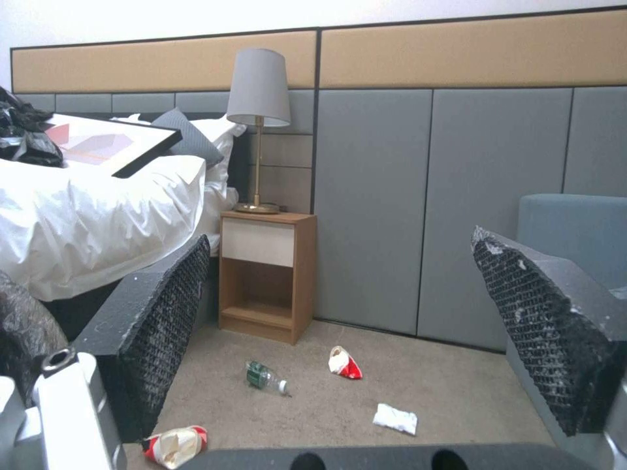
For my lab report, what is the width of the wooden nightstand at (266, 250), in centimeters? 44.5 cm
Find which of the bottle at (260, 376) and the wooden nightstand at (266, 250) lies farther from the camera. The wooden nightstand
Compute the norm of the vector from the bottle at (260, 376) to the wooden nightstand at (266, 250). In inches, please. 15.9 in
